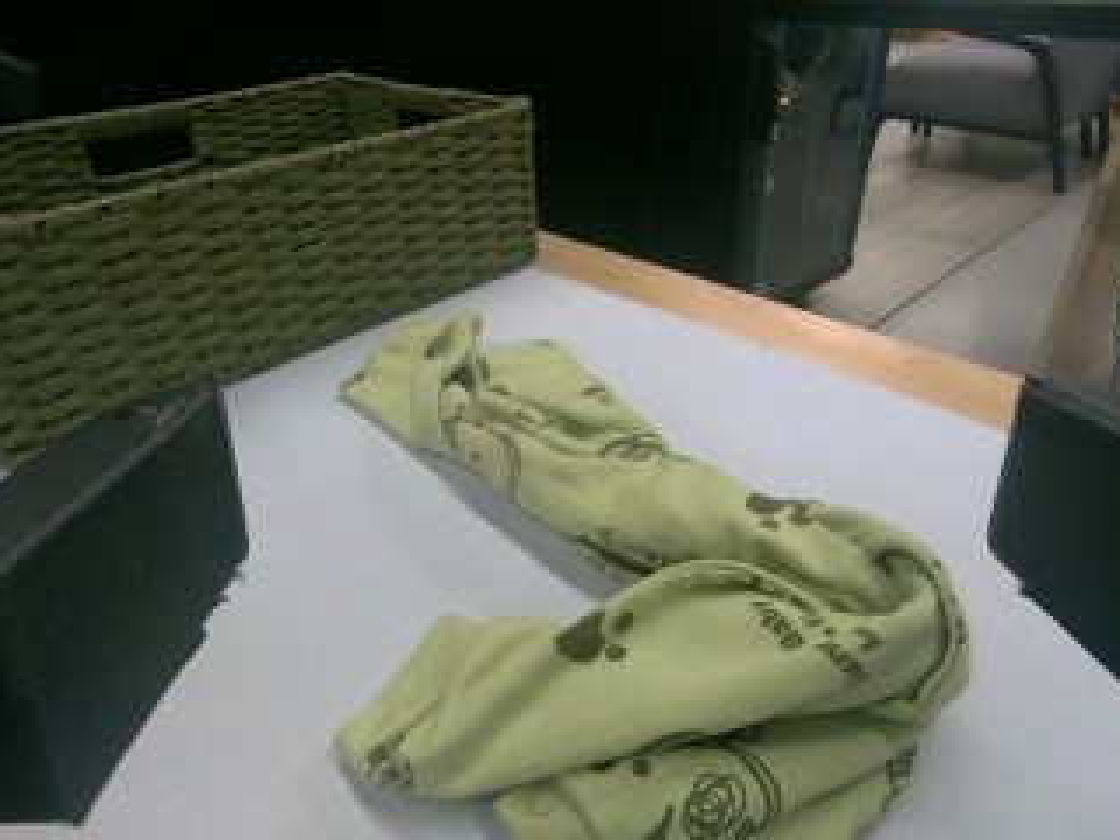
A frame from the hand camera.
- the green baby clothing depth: 213 millimeters.
